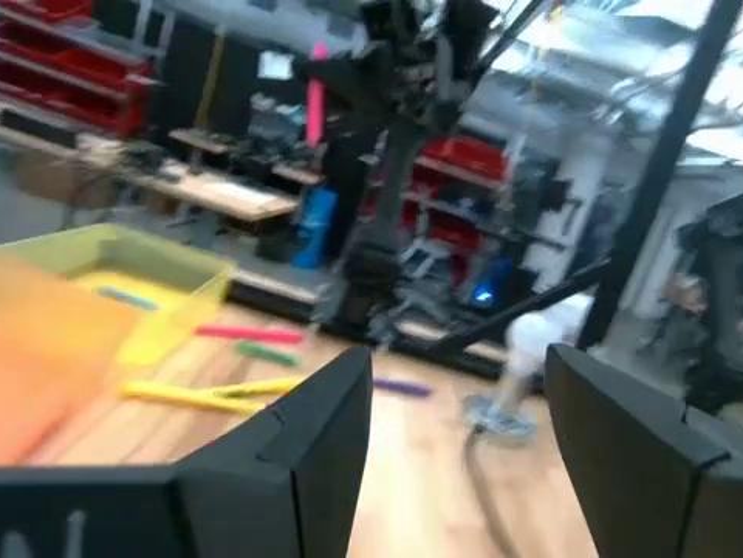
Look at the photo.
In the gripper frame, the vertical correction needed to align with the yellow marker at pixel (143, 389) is 19 cm down.
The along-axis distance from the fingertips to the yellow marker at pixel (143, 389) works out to 29 cm.
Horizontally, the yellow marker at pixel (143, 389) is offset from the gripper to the left.
